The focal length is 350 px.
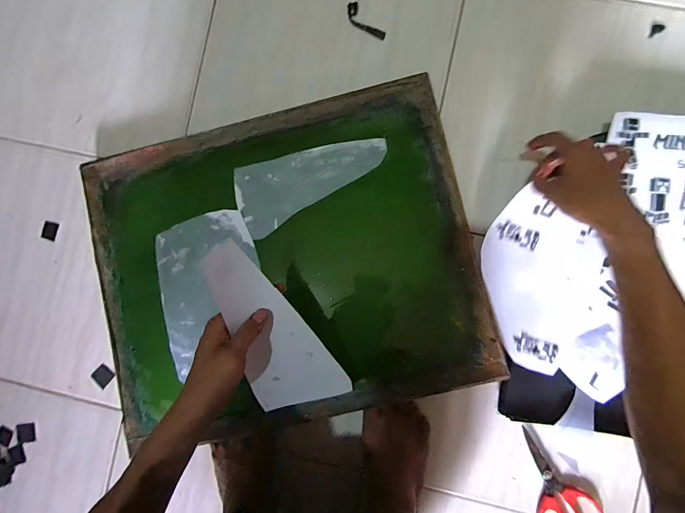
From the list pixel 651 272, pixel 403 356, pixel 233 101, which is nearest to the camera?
pixel 651 272

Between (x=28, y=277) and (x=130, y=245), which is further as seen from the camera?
(x=28, y=277)

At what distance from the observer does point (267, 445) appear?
0.572 m

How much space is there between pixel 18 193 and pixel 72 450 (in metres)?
0.437

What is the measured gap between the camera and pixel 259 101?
0.570 m

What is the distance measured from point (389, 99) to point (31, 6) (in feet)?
2.148

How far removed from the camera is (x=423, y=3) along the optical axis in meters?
0.560

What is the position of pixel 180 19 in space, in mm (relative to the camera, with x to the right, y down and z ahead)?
(-267, -390, 581)

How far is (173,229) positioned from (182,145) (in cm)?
12.9

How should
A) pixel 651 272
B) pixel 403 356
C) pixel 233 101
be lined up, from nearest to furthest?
pixel 651 272 < pixel 403 356 < pixel 233 101

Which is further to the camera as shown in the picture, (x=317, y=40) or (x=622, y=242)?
(x=317, y=40)

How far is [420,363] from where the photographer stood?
1.662ft

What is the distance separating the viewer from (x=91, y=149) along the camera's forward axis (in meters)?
0.614

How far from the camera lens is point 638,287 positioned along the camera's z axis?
0.336m

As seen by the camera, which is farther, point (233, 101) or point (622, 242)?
point (233, 101)

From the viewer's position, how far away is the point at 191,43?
1.913 ft

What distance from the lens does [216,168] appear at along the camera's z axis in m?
0.547

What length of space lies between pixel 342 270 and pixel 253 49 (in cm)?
38.8

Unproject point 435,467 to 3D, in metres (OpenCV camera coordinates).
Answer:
(0.143, 0.325, 0.544)

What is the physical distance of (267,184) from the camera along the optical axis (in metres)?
0.528

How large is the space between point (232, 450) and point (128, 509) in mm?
215

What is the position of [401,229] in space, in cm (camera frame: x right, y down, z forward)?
(8.7, -4.1, 52.3)

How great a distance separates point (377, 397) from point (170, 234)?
39.3cm
